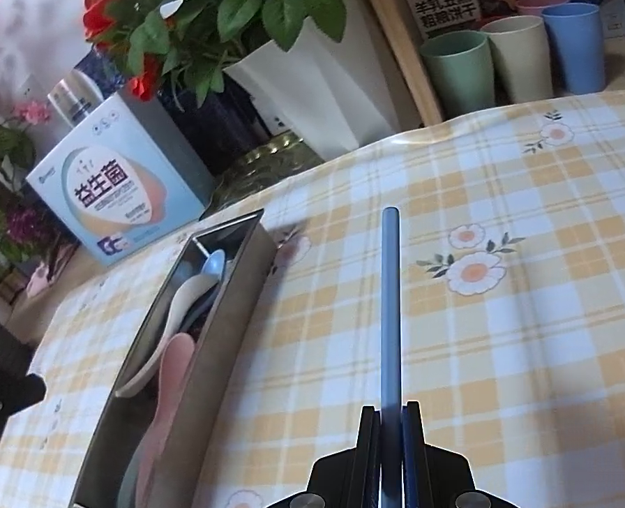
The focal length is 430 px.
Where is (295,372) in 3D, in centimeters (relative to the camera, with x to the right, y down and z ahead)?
(-1.2, 7.8, 28.1)

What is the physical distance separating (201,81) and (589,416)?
435 mm

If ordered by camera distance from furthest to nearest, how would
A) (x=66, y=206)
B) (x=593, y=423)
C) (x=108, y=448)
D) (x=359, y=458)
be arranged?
(x=66, y=206)
(x=108, y=448)
(x=593, y=423)
(x=359, y=458)

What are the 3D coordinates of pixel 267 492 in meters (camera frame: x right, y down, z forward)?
(-0.031, 0.135, 0.221)

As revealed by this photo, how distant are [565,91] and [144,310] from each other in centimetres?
54.6

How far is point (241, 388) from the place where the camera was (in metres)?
0.30

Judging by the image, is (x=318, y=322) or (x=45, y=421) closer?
(x=318, y=322)

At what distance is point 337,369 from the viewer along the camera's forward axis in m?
0.26

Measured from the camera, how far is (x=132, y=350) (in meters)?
0.34

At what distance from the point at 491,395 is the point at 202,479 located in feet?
0.63

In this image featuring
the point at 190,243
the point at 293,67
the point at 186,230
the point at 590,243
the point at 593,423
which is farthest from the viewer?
the point at 186,230

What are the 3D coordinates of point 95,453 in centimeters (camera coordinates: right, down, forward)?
(-17.1, 13.9, 27.1)

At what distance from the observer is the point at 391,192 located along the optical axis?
0.38 meters

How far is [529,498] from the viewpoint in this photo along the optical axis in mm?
149

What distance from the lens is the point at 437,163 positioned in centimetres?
37.0

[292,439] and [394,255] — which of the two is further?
[292,439]

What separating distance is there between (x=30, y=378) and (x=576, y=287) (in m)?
0.34

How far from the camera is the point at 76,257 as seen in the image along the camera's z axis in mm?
960

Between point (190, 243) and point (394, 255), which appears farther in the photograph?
point (190, 243)

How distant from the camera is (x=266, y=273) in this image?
0.38 metres

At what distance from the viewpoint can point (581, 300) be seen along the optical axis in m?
0.21

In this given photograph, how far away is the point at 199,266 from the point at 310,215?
12.1 centimetres

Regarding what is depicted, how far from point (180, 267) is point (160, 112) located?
12.49 inches
